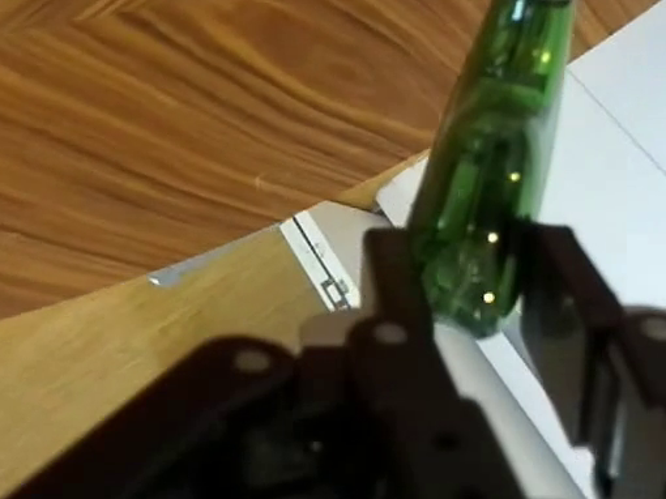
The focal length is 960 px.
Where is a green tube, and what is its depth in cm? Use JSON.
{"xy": [492, 149], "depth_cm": 16.8}
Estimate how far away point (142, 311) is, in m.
2.355
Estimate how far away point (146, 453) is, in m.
0.101
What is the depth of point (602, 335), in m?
0.131
